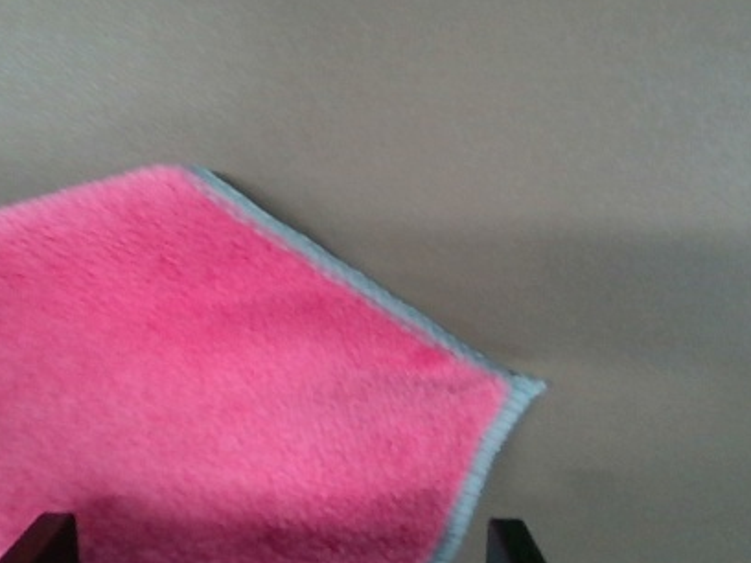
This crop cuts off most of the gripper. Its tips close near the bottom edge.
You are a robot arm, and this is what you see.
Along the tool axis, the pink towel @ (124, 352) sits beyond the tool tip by 1.4 centimetres.
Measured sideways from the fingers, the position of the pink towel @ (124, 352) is 4.0 centimetres to the left.
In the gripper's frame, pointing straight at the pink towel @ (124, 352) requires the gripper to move up.
